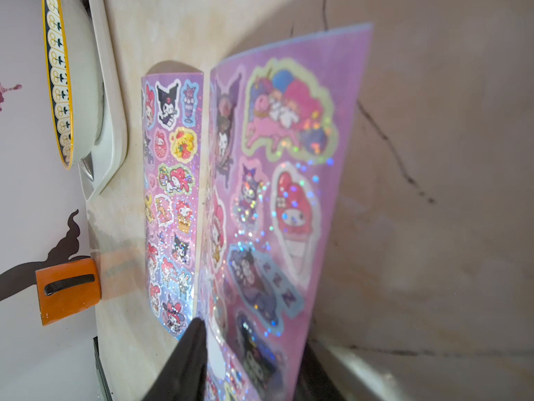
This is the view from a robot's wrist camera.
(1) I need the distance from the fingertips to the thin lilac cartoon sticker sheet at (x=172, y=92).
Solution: 11.7 cm
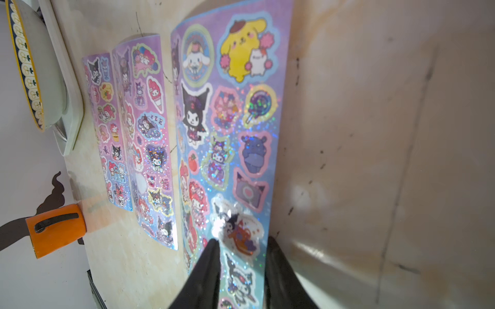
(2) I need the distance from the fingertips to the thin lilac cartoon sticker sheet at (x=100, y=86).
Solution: 22.1 cm
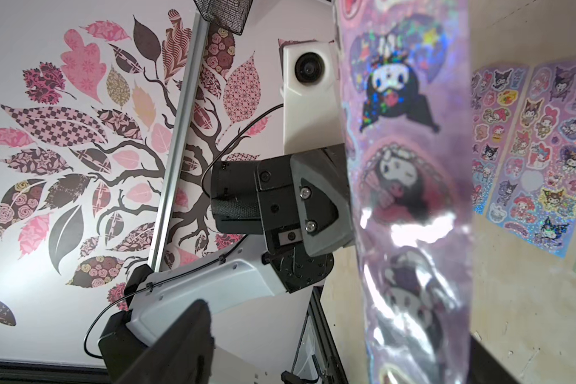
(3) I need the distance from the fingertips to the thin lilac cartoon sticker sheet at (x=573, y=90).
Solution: 32.1 cm
